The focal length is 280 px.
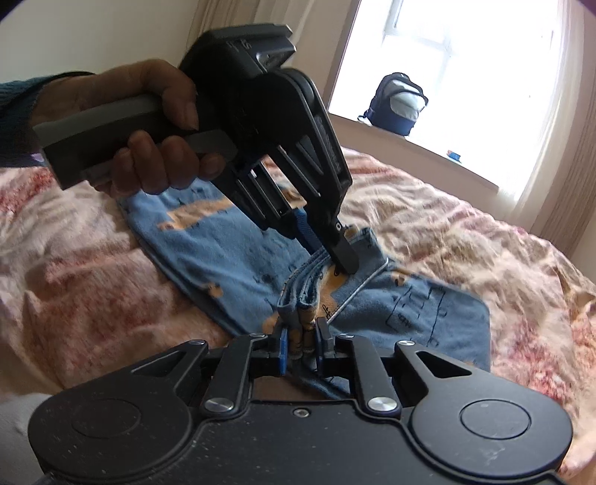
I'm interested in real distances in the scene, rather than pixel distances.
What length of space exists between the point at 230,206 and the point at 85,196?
0.593 feet

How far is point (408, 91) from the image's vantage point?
4.709 ft

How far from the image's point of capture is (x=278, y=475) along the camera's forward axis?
0.038 m

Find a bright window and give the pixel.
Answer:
(466, 74)

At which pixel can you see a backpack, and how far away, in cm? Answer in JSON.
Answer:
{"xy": [399, 102], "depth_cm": 149.6}

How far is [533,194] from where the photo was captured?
3.667 feet

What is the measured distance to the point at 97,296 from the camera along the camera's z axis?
15.9cm

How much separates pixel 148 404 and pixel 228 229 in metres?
0.213

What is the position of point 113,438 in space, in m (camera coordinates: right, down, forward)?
(-0.038, 0.037, 0.038)

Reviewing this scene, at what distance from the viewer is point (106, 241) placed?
198 millimetres

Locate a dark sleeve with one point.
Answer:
[19,93]

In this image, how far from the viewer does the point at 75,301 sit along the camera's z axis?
5.84 inches

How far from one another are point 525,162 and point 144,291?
70.10 inches

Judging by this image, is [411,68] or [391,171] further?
[411,68]

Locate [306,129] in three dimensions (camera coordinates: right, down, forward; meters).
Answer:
(0.002, -0.069, 0.137)

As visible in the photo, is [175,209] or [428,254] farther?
[428,254]

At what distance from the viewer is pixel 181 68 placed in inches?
5.12

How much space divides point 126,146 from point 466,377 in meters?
0.175

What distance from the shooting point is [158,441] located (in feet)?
0.134

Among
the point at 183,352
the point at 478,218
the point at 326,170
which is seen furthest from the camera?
the point at 478,218
